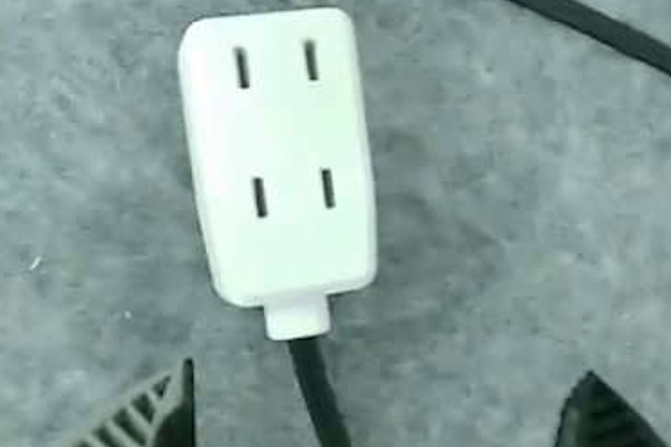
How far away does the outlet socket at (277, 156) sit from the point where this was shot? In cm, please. 14.0cm
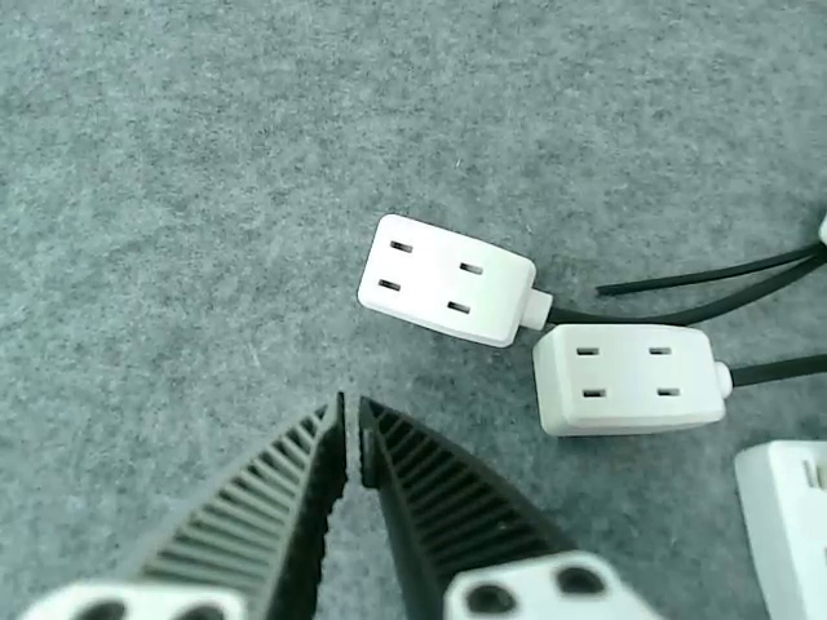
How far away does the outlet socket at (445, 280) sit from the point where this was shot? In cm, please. 17.1cm
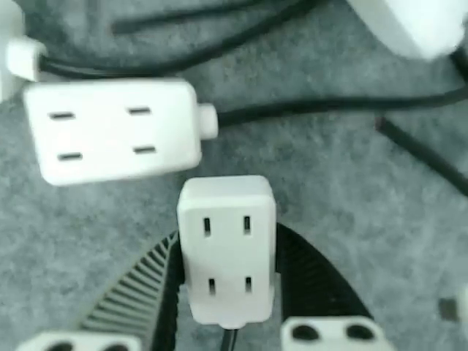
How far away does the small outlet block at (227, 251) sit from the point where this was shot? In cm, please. 10.5cm
